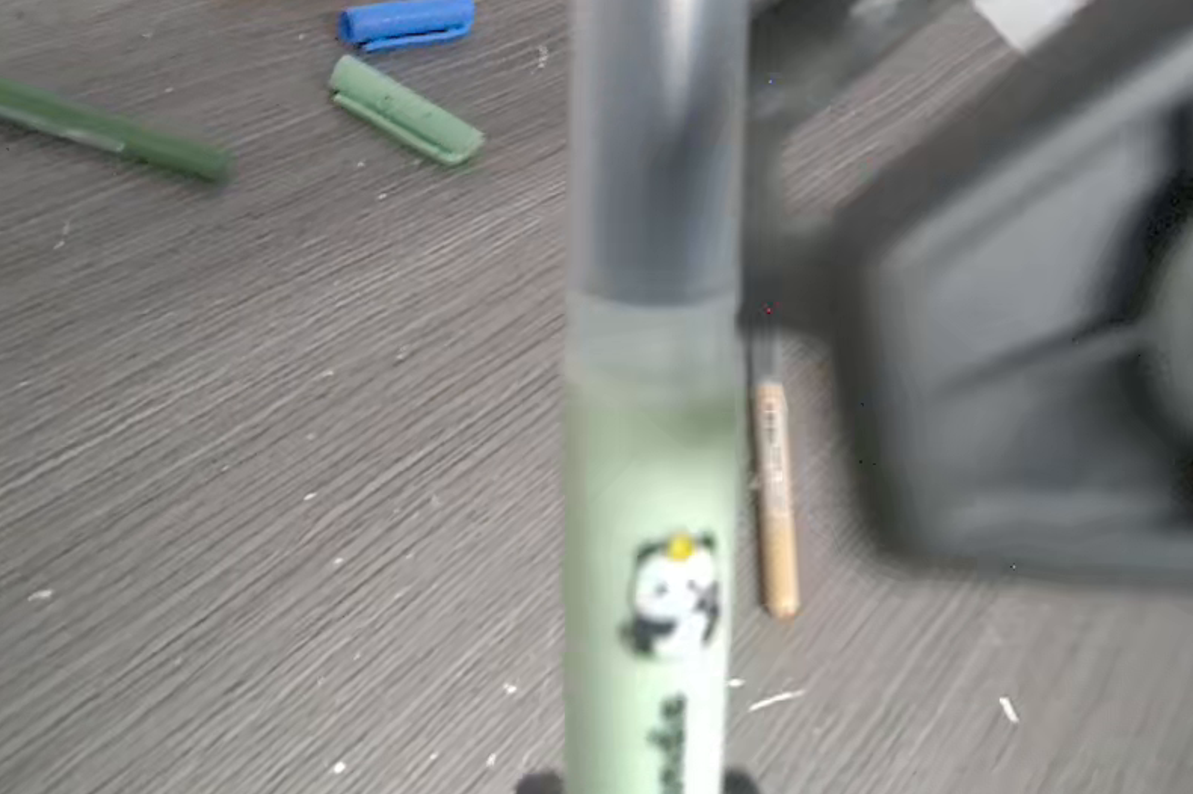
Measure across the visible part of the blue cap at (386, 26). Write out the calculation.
True size ≈ 5.6 cm
Edge pixels: (338, 33), (473, 14)
Size in the image = √((473 − 338)² + (33 − 14)²) = 136 px
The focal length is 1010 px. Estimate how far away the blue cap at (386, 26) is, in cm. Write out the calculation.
Distance from the camera = focal length × true size ÷ size in the image = 1010 × 5.6 ÷ 136 = 41.6 cm
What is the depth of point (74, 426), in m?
0.27
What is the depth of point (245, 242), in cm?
32.6
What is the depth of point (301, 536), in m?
0.28
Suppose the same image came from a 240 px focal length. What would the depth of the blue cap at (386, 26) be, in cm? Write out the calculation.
Distance from the camera = focal length × true size ÷ size in the image = 240 × 5.6 ÷ 136 = 9.9 cm
